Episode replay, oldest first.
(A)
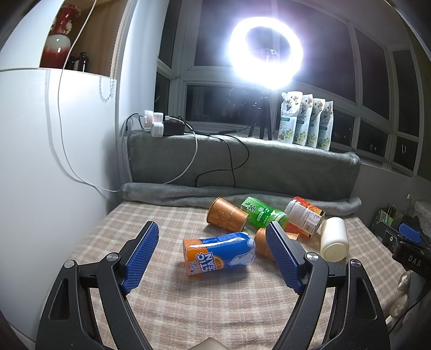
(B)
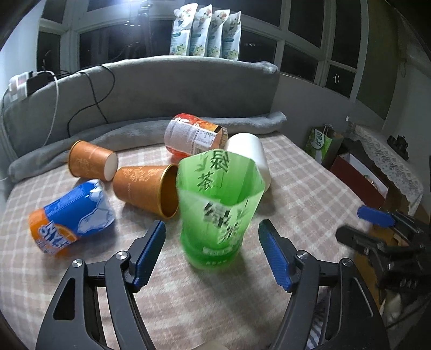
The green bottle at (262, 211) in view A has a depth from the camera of 380 mm.
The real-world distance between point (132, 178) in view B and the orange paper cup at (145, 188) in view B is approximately 28 mm.
